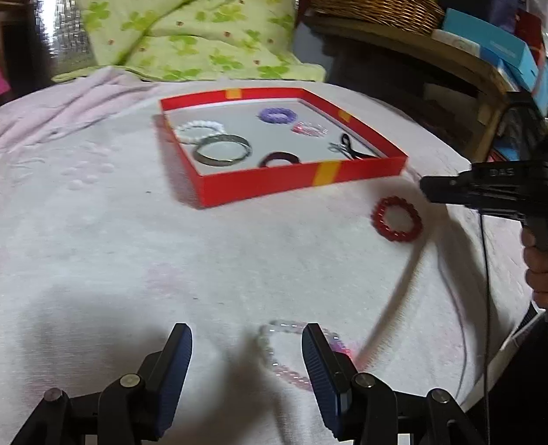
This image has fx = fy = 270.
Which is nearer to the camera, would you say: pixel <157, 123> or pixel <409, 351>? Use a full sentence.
Of pixel <157, 123> and pixel <409, 351>, the camera is closer to pixel <409, 351>.
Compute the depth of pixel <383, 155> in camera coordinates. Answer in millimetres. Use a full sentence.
The estimated depth of pixel <383, 155> from the camera is 346 millimeters.
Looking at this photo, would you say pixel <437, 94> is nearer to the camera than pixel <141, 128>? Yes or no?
no
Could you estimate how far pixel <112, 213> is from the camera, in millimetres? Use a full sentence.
Pixel <112, 213> is at a depth of 209 millimeters.
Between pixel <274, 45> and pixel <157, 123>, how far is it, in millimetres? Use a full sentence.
The direct distance between pixel <157, 123> and pixel <274, 45> works out to 694 millimeters.
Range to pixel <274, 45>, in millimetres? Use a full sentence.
In this image, the depth of pixel <274, 45> is roughly 816 millimeters.
